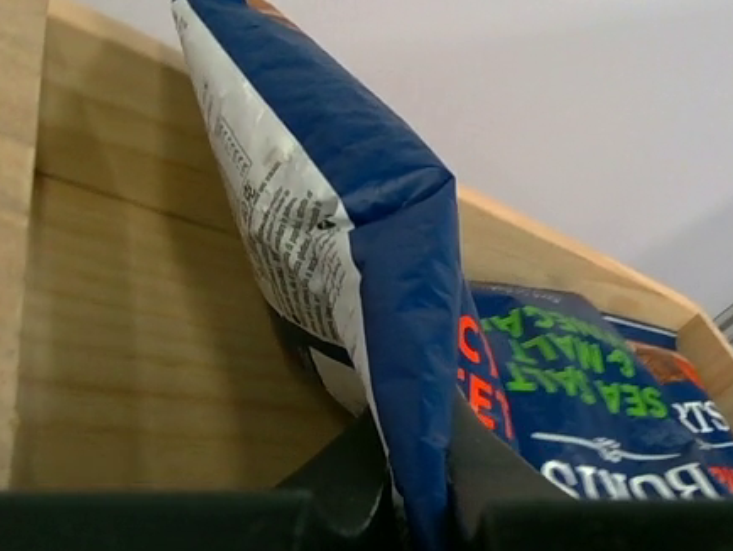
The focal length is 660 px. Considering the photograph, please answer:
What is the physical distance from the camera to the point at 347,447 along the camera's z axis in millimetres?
98

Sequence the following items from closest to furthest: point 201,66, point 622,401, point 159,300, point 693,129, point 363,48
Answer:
point 201,66, point 159,300, point 622,401, point 363,48, point 693,129

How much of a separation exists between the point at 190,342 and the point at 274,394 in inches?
1.17

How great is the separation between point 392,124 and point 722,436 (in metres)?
0.29

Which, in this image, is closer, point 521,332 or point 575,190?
point 521,332

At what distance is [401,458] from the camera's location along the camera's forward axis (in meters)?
0.09

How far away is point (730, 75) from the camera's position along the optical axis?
1.518 feet

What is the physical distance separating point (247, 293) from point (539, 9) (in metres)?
0.26

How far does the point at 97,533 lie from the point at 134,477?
0.450ft

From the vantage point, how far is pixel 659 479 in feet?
0.69

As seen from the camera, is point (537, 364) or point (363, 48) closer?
point (537, 364)

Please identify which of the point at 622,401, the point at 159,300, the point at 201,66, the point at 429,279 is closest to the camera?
the point at 429,279

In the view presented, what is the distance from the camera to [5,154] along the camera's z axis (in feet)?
0.44

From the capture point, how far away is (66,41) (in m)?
0.19

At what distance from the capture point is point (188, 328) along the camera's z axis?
20.5 centimetres

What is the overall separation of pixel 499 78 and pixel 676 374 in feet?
0.68

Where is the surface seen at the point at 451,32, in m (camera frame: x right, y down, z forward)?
(0.049, -0.138, 0.378)

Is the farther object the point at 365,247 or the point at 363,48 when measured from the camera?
the point at 363,48

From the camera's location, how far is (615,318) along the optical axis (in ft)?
1.19

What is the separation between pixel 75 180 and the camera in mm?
214

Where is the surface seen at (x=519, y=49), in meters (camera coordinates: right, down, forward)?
(0.094, -0.137, 0.398)

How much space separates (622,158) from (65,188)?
0.41m

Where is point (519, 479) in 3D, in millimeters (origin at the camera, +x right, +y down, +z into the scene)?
(20, 26, 82)
